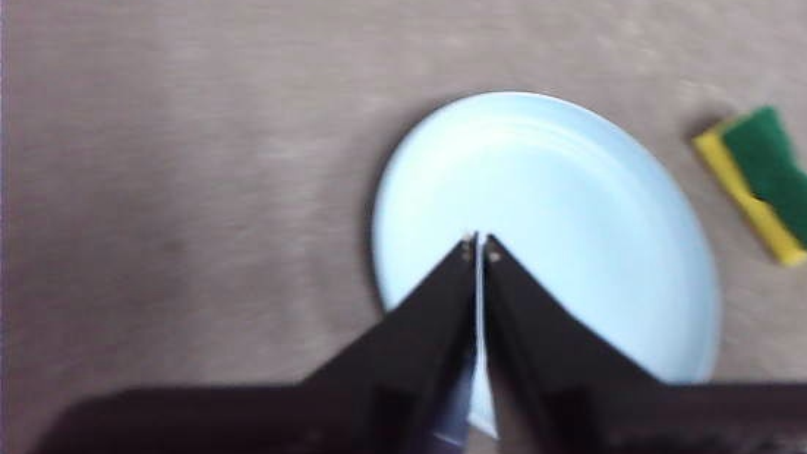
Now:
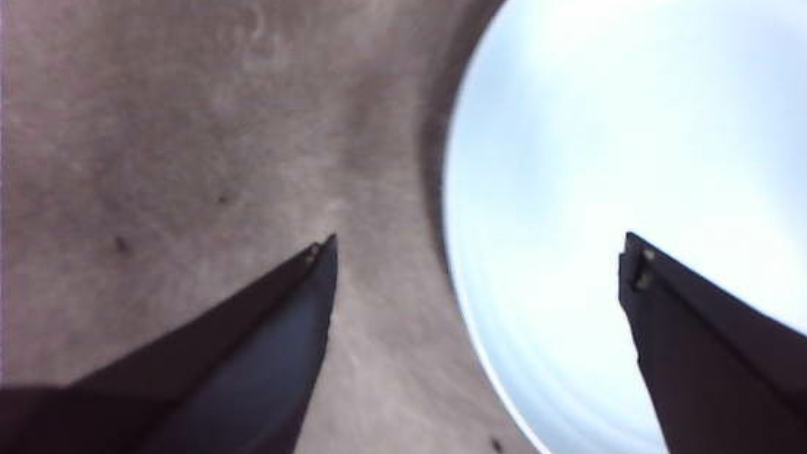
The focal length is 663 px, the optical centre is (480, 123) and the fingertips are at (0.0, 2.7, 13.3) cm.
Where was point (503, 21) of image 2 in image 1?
[418, 136]
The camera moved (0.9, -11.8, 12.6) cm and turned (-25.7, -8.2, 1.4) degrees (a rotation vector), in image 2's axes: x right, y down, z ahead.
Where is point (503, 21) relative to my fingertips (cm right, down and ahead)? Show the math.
In image 1: (418, 136)
Lens distortion: small
With the camera's turn undone = (418, 136) rotated by (25.7, 8.2, -1.4) degrees = (510, -180)
Shift in y = -180 - 21 = -201 px
Pixels from centre = -180 - 123 = -303 px
Depth = (focal length × move down - pixels from centre × move ahead) / shift = (663 × (-11.8) - (-303) × 12.6) / (-201) = (-7823.4 - (-3817.8)) / (-201) = -4005.6 / (-201) = 19.9 cm
Right of the camera = (x - centre x) × depth / focal length = (503 - 480) × 19.9 / 663 = 0.7 cm
Down from the camera = (y - centre y) × depth / focal length = (21 - 123) × 19.9 / 663 = -3.1 cm
Offset = (right, down, depth) - fingertips = (0.7, -3.1, 19.9) - (0.0, 2.7, 13.3) = (0.7, -5.8, 6.6) cm
Between the fingers? no
